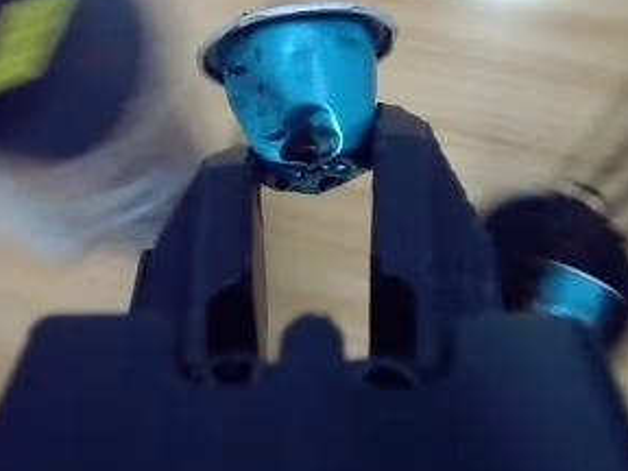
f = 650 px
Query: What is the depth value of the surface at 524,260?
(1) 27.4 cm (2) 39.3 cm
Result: 2
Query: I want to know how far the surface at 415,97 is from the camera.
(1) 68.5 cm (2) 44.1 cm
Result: 2
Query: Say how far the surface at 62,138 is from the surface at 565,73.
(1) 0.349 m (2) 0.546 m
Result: 1
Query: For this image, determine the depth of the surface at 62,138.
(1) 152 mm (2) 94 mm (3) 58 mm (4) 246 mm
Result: 4
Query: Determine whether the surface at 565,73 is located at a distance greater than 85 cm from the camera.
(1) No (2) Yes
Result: 1
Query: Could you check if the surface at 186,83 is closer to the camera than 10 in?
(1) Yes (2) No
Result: 2
